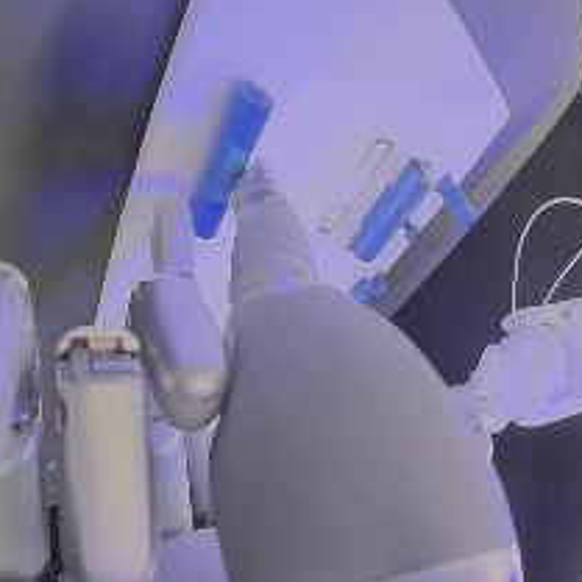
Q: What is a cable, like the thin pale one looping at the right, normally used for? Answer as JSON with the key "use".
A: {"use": "carrying power or signals"}
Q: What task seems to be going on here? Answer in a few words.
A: Picking up or placing a small part
Q: Could you estimate how far the blue pin seen at (229, 154) is from the camera?
A: roughly 0.117 m
Q: Which is farther from the spot the photo was taken from, the spot at (438, 109) or the spot at (466, 112)?
A: the spot at (466, 112)
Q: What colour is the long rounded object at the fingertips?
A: Blue
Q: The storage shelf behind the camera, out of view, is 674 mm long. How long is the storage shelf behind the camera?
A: The storage shelf is 674 mm long.
